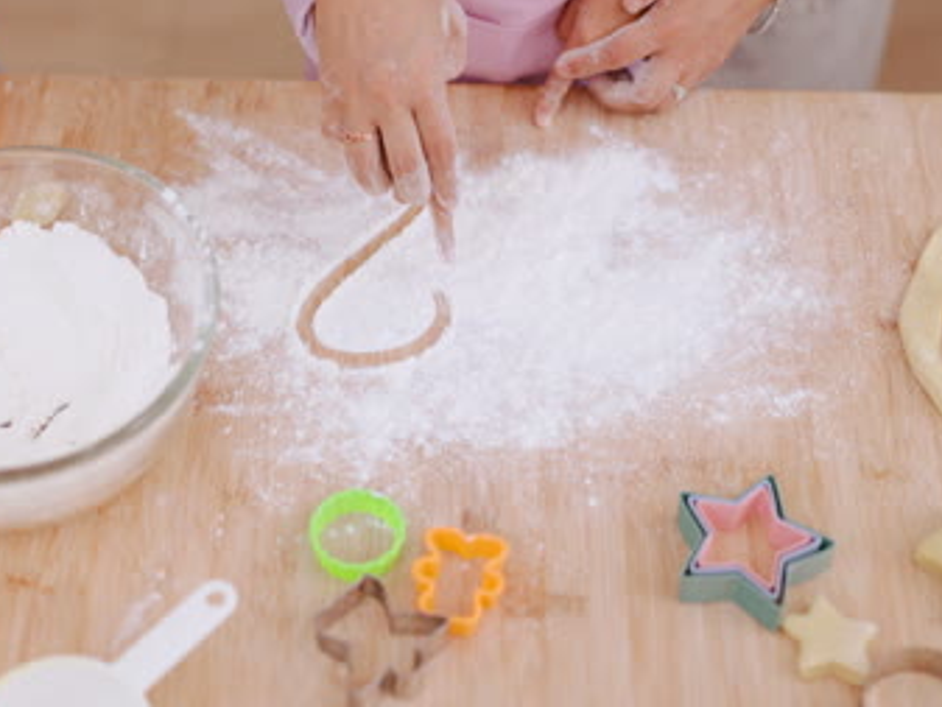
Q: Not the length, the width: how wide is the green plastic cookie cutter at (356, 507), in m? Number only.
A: 0.05
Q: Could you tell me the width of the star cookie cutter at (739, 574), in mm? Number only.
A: 72
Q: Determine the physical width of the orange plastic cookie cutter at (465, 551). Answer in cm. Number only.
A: 5
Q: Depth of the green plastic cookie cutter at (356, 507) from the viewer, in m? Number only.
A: 1.13
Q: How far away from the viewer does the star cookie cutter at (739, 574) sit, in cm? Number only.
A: 108
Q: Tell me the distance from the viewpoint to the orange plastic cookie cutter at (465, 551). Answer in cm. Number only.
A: 111
